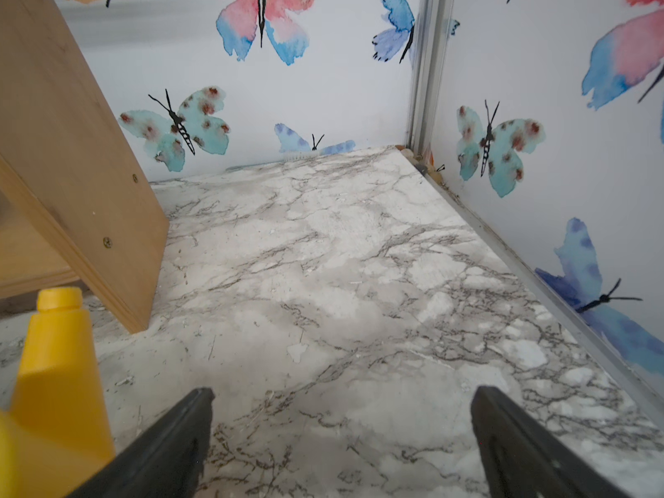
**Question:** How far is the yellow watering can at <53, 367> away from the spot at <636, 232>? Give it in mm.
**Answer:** Around 416 mm

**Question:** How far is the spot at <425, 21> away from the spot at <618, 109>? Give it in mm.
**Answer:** Around 277 mm

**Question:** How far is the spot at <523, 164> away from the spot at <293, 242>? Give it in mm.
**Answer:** Around 288 mm

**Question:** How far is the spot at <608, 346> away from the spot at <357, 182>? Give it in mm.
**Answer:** Around 311 mm

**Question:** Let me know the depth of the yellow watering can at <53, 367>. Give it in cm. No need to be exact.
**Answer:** Around 12 cm

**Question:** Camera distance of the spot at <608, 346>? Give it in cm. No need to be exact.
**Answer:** Around 24 cm

